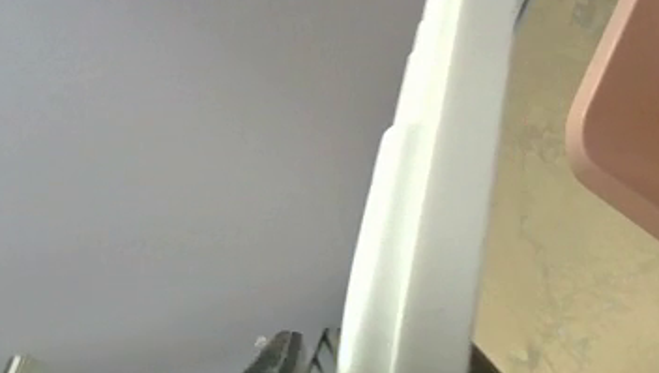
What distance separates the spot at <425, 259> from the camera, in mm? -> 103
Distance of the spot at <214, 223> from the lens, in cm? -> 72.8
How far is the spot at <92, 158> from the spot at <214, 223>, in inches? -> 4.8
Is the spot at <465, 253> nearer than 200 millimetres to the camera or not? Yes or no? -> Yes.
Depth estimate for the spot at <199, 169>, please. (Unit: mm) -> 695
